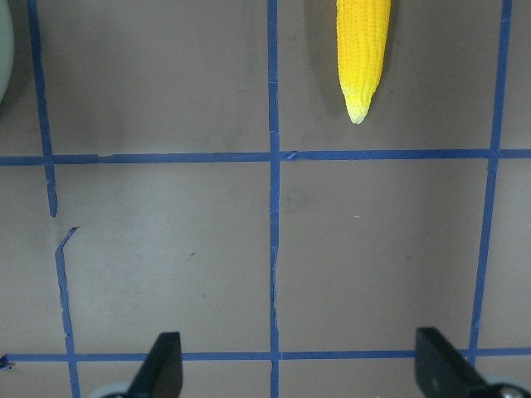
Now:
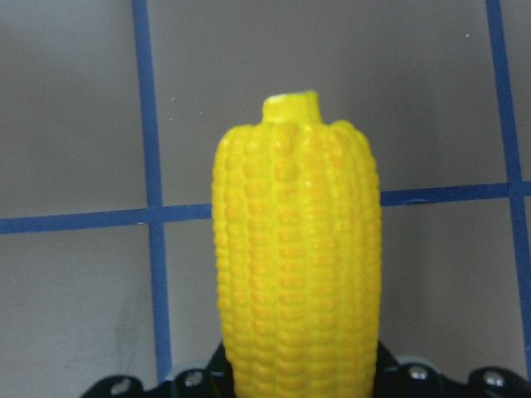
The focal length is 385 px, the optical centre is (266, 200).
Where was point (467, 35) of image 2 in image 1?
out of view
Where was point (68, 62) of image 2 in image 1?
out of view
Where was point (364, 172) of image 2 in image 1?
moved
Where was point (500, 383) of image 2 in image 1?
on the gripper
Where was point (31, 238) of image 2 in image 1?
out of view
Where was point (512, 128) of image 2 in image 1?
out of view
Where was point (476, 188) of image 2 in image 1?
out of view
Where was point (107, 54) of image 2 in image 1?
out of view
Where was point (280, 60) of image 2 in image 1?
out of view
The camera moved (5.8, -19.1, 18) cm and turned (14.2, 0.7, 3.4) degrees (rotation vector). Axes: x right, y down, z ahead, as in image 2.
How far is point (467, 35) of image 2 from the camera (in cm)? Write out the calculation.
Same point in image 1: out of view, so can't triangulate
Estimated depth ~ 25.3 cm
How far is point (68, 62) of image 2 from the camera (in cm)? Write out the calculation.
Same point in image 1: out of view, so can't triangulate
Estimated depth ~ 24.7 cm
